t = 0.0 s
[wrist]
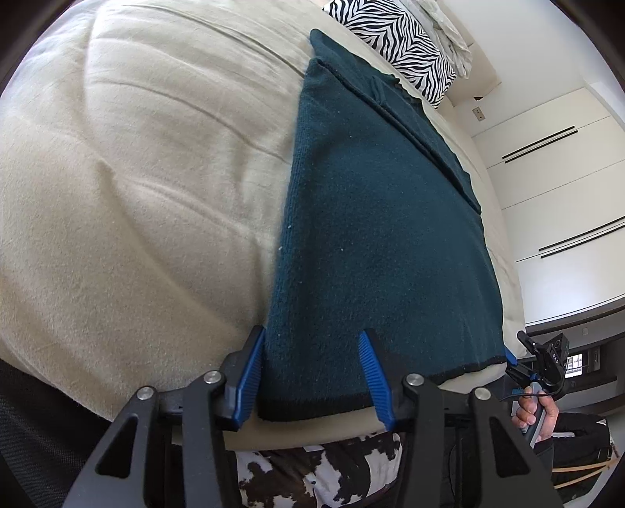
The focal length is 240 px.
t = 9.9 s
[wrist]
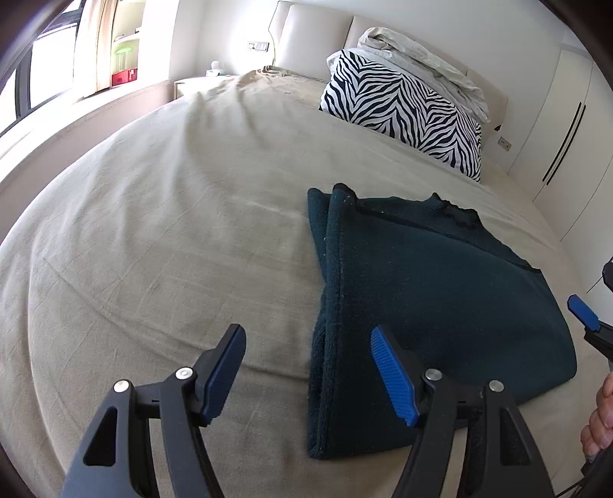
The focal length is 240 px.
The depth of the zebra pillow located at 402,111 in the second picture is 0.562 m.
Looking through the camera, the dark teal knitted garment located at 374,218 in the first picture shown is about 0.176 m away.
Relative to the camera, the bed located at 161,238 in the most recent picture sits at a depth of 0.169 m.
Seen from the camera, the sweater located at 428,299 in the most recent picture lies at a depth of 0.193 m.
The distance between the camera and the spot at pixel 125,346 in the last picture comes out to 0.111 m.
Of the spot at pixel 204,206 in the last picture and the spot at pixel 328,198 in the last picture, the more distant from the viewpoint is the spot at pixel 328,198 in the last picture.
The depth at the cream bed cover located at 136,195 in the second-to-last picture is 0.083 m.
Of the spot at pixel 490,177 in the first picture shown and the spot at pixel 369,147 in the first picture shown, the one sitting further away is the spot at pixel 490,177 in the first picture shown.
